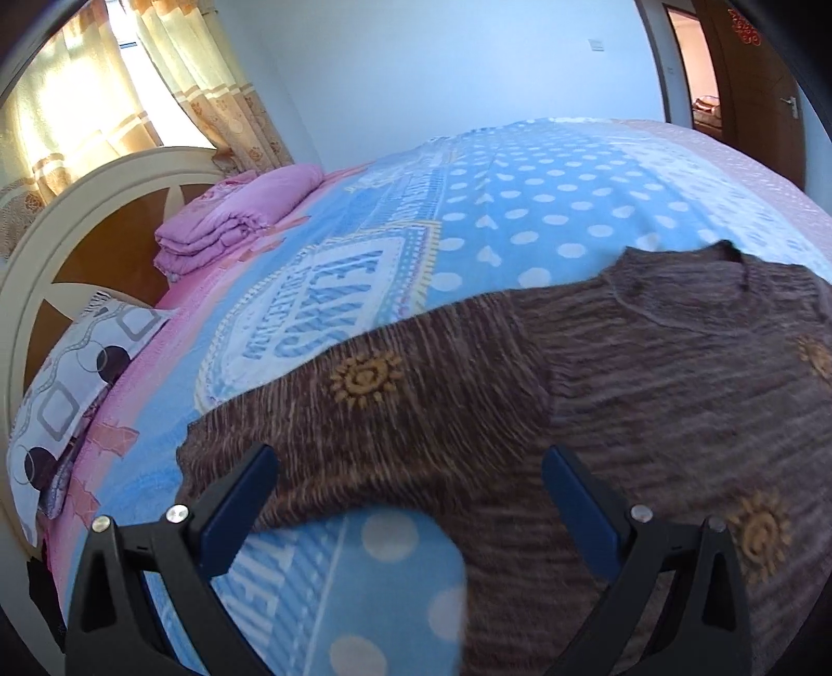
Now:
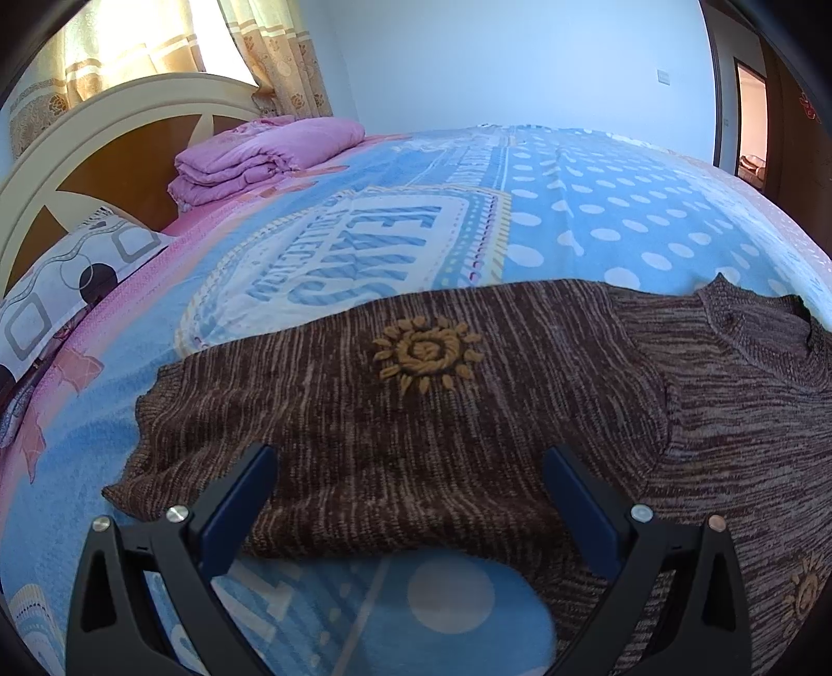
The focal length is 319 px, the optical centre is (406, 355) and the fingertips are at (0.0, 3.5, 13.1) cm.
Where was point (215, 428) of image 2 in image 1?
[236, 457]
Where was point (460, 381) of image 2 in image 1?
[386, 394]
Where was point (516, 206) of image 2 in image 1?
[444, 232]
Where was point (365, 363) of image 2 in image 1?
[325, 394]
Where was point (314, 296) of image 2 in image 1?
[292, 349]
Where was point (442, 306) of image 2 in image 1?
[377, 341]
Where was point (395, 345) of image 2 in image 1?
[344, 378]
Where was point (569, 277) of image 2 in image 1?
[479, 293]
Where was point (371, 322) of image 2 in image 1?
[329, 363]
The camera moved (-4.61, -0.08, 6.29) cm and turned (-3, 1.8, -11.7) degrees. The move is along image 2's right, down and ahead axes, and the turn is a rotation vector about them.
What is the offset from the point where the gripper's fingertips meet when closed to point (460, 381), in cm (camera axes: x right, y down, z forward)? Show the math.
Match in image 1: (386, 394)
Lens distortion: small
Without the rotation = (386, 394) rotated by (3, -1.8, 11.7) degrees = (370, 371)
Shift in x = 370 - 460 = -90 px
Pixels from centre = 370 - 406 = -36 px
Depth = (focal length × move right - pixels from centre × move ahead) / shift = (319 × (-4.61) - (-36) × 6.29) / (-90) = (-1470.59 - (-226.44)) / (-90) = -1244.15 / (-90) = 13.8 cm
Right of the camera = (x - centre x) × depth / focal length = (460 - 406) × 13.8 / 319 = 2.3 cm
Down from the camera = (y - centre y) × depth / focal length = (381 - 355) × 13.8 / 319 = 1.1 cm
Offset = (right, down, depth) - fingertips = (2.3, 1.1, 13.8) - (0.0, 3.5, 13.1) = (2.3, -2.4, 0.7) cm
Between the fingers? no
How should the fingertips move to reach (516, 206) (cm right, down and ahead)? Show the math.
Match in image 1: (444, 232)
Lens distortion: too large to triangulate
Estimated depth ≈ 28.3 cm
Right of the camera ≈ 11.0 cm
Down from the camera ≈ -15.0 cm
Offset = (right, down, depth) - fingertips = (11.0, -15.0, 28.3) - (0.0, 3.5, 13.1) = (11.0, -18.5, 15.2) cm
Between the fingers? no
